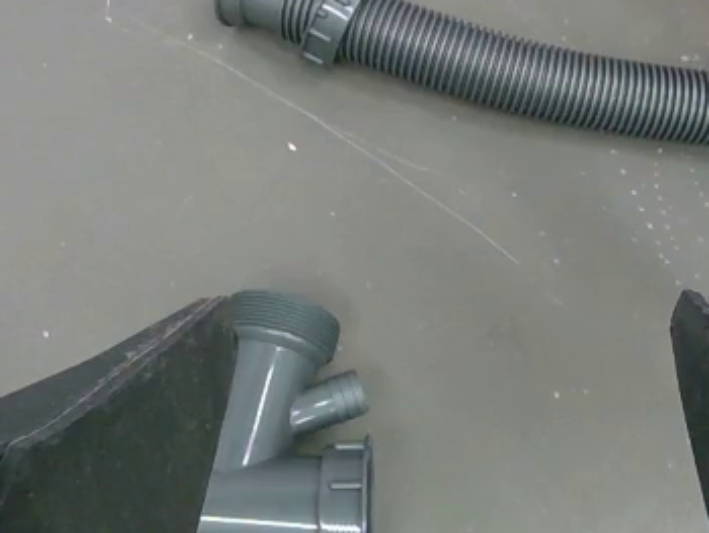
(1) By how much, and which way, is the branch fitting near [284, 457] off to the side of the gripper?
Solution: Left by 7.4 cm
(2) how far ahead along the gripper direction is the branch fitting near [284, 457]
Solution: 6.2 cm
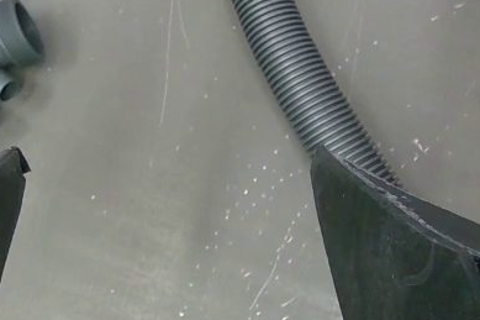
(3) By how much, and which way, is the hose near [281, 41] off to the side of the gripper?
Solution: Right by 8.1 cm
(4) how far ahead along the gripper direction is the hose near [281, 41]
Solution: 18.4 cm
